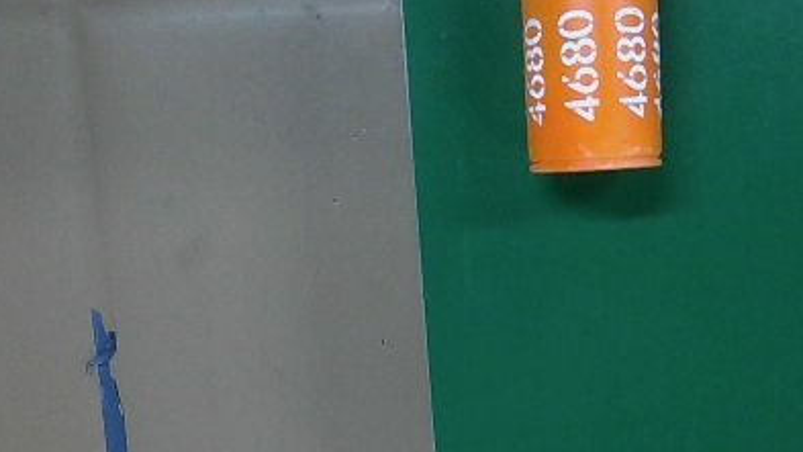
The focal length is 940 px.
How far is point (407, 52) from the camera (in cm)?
34.1
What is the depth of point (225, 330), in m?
0.433
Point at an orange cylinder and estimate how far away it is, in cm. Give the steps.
Pixel: (591, 39)
Endpoints: (523, 45), (658, 39)
Span in the image = sqrt((658 - 523)^2 + (45 - 39)^2) = 135 px
Physical span ≈ 4.4 cm
Depth = focal length * physical span / span in the image = 940 * 4.4 / 135 = 30.6 cm
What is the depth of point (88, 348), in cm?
43.7
